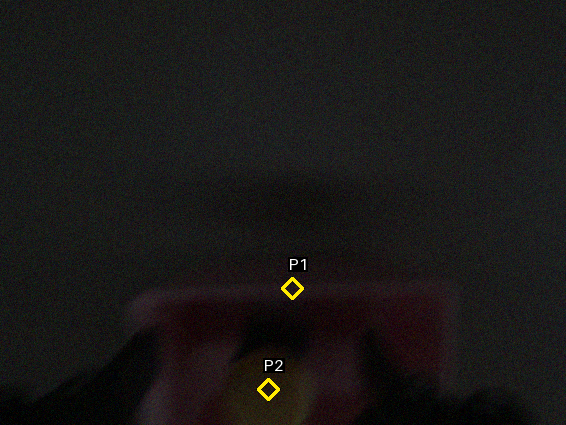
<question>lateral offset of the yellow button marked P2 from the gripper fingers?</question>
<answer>0.3 centimeters right.</answer>
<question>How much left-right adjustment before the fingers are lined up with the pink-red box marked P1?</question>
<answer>1.4 centimeters right.</answer>
